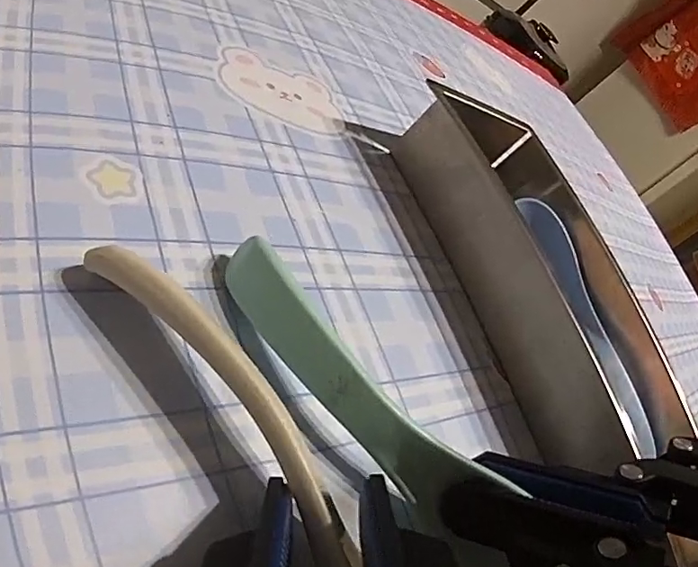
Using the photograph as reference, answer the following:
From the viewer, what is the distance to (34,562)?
84mm

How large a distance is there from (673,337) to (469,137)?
0.320 m

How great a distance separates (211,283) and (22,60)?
0.106m

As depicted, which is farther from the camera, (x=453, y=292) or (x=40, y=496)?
(x=453, y=292)

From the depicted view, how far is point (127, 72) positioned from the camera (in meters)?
0.181

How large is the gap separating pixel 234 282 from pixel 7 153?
0.251 ft

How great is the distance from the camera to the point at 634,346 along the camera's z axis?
0.823 feet

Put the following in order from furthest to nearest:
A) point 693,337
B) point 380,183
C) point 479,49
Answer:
point 479,49
point 693,337
point 380,183

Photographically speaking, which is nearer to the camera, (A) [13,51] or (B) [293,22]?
(A) [13,51]

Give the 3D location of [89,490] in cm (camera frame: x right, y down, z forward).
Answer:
(-5.4, 4.1, 9.9)

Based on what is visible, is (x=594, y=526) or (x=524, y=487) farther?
(x=524, y=487)

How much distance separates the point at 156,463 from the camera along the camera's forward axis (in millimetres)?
112

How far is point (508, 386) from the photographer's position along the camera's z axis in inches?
8.41

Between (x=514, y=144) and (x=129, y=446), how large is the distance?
261 mm

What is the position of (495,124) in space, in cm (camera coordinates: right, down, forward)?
(7.5, -8.4, 27.4)

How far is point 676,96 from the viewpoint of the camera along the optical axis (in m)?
1.562

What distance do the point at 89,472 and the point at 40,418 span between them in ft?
0.052

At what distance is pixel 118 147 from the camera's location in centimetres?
15.9

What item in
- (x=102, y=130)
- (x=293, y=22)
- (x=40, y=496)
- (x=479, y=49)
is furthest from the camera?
(x=479, y=49)

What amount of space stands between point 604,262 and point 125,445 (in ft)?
0.791

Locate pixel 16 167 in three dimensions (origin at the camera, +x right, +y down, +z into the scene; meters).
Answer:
(-0.090, -0.035, 0.131)

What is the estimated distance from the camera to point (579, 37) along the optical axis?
5.769 feet

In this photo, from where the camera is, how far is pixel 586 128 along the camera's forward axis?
0.652 meters
